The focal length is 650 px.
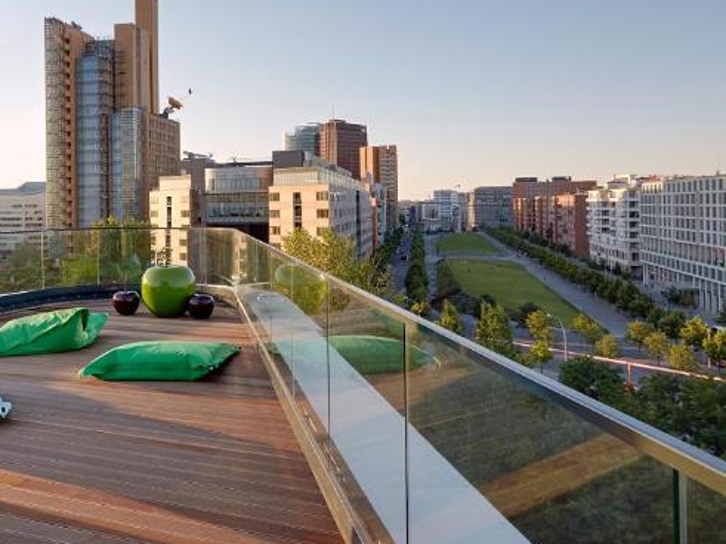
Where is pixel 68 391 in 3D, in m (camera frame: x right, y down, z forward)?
(-2.65, 1.08, 5.56)

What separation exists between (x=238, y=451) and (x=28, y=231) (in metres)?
7.52

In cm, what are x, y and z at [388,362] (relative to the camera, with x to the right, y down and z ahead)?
(8, 38, 287)

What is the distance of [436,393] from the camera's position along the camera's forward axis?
2320mm

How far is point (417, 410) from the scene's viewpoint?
2511 millimetres

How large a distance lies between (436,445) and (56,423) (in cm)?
357

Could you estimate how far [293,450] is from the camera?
4.55m

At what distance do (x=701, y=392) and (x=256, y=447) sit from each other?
43.7m

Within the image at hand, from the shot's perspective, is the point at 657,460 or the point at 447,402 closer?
the point at 657,460

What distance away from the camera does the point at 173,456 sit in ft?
14.0

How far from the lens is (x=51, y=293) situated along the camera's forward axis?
34.1ft

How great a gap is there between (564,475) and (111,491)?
2961mm

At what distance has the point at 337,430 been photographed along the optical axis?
3.80 meters

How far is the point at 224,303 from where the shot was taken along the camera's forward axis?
10449mm

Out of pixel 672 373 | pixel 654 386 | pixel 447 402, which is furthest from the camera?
pixel 672 373

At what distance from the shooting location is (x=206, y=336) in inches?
313

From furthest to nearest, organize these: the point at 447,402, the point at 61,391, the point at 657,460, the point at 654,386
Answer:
the point at 654,386, the point at 61,391, the point at 447,402, the point at 657,460

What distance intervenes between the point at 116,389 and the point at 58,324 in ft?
6.61

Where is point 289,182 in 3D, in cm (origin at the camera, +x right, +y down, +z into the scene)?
(-922, -1075, 7735)

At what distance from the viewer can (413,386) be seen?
2559 millimetres

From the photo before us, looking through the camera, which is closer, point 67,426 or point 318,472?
point 318,472

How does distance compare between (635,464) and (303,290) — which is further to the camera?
(303,290)

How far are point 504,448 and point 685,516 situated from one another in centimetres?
66
